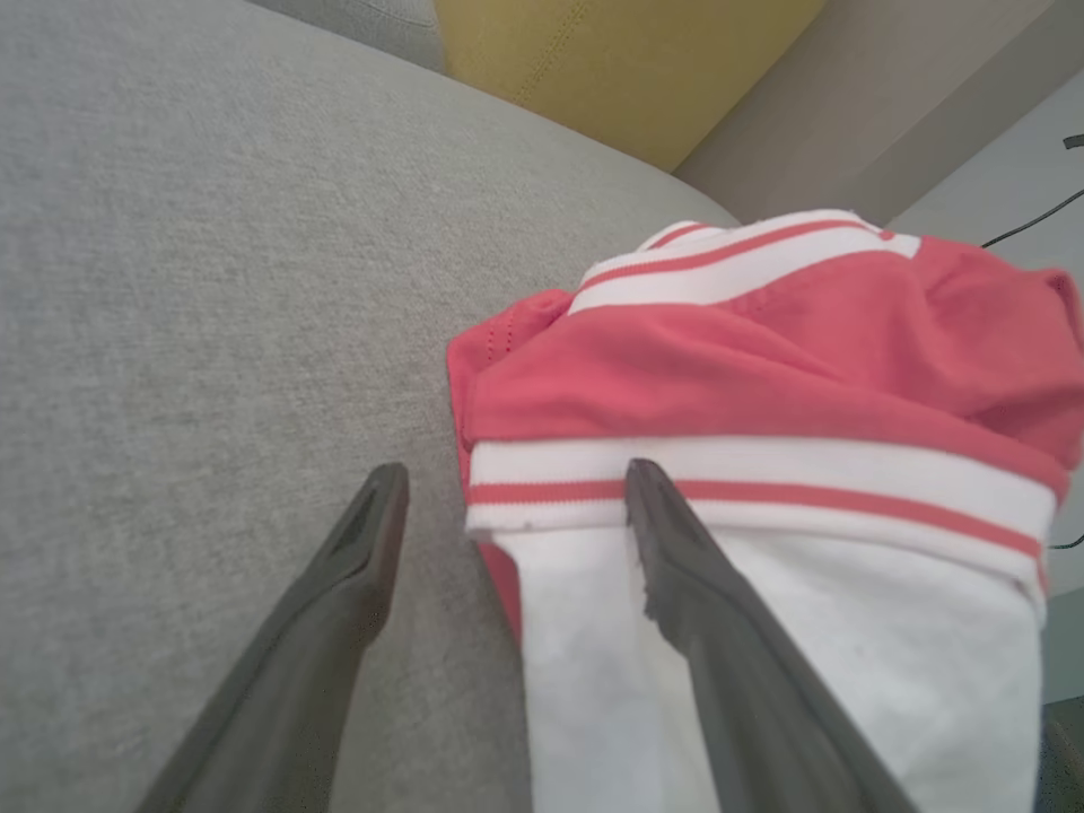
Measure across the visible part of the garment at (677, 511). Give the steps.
True size ≈ 11.0 cm
Edge pixels: (467, 513), (1054, 510)
Size in pixels = √((1054 - 467)² + (513 - 510)²) = 587 px
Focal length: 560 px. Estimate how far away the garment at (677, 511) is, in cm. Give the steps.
Depth = focal length · true size / size in pixels = 560 · 11.0 / 587 = 10.5 cm
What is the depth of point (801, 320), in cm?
12.1
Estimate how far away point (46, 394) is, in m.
0.104
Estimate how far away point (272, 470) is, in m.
0.121
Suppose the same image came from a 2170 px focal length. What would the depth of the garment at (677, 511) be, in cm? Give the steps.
Depth = focal length · true size / size in pixels = 2170 · 11.0 / 587 = 40.7 cm
